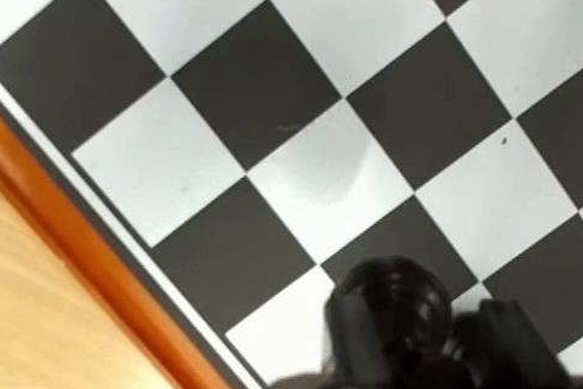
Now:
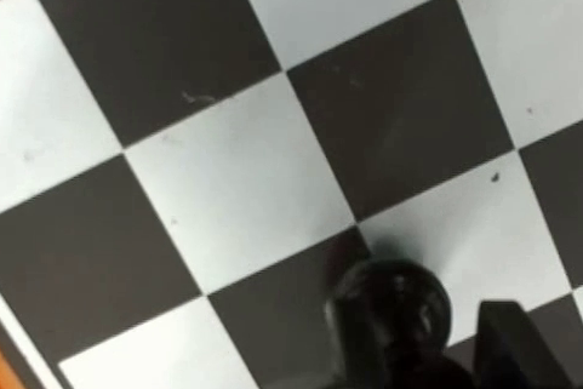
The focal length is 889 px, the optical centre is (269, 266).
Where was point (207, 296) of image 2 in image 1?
[321, 265]
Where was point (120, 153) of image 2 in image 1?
[244, 175]
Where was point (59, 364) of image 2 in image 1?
[226, 334]
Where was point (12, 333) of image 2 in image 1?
[193, 321]
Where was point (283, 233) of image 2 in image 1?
[366, 212]
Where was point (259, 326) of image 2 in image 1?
hidden
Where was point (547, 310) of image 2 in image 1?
[564, 229]
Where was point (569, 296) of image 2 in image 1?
[577, 216]
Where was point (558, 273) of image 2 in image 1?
[565, 200]
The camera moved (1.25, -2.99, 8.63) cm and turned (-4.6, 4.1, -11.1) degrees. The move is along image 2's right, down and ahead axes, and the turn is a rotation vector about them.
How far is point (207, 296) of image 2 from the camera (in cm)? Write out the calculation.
Match in image 1: (321, 265)
Lens distortion: small
With the camera's turn undone = (321, 265) rotated by (4.6, -4.1, 11.1) degrees = (264, 198)
Disparity in y = 198 - 296 = -98 px
Pixels from centre = 198 - 266 = -68 px
Depth = (focal length × move down - pixels from centre × move ahead) / disparity = (889 × (-2.99) - (-68) × 8.63) / (-98) = (-2658.11 - (-586.84)) / (-98) = -2071.27 / (-98) = 21.1 cm
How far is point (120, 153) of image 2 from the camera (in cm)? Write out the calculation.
Match in image 1: (244, 175)
Lens distortion: small
With the camera's turn undone = (244, 175) rotated by (4.6, -4.1, 11.1) degrees = (205, 93)
Disparity in x = 205 - 120 = 85 px
Pixels from centre = 205 - 269 = -64 px
Depth = (focal length × move right - pixels from centre × move ahead) / disparity = (889 × 1.25 - (-64) × 8.63) / 85 = (1111.25 - (-552.32)) / 85 = 1663.57 / 85 = 19.6 cm
